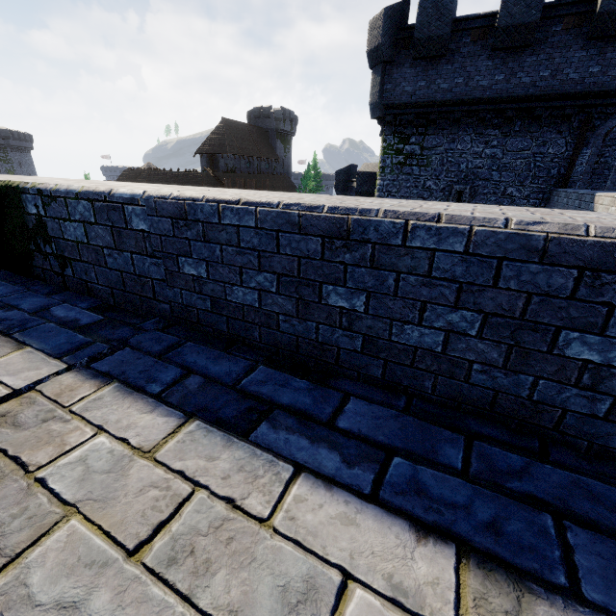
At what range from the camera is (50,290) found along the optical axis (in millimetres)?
3148

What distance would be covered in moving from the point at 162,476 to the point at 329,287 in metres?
1.21

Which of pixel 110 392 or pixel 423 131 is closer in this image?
pixel 110 392

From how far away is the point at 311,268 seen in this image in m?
1.79

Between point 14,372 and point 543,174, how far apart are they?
17.4m

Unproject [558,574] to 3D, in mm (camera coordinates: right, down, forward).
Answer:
(816, 866, 1002)

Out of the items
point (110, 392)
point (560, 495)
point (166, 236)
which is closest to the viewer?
point (560, 495)

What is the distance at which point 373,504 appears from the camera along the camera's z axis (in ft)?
3.94

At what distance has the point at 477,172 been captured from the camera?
1413cm

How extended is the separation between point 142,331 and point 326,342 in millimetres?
1516

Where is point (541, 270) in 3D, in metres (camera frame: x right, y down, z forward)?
(0.99, -0.16, 1.30)

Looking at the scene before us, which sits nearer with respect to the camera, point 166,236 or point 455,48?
point 166,236

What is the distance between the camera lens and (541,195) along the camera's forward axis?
527 inches

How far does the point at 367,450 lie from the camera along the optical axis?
56.8 inches

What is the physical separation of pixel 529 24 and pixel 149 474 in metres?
17.1

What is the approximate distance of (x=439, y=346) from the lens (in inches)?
63.2

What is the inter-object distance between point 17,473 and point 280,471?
1103 millimetres

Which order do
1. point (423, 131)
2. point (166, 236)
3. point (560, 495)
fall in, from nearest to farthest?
point (560, 495), point (166, 236), point (423, 131)

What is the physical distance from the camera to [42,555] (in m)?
0.99

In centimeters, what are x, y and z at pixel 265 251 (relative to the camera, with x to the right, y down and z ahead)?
(-26, -35, 190)

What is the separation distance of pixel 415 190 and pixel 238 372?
1609 centimetres

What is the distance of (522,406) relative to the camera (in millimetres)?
1522

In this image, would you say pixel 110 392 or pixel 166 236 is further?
pixel 166 236
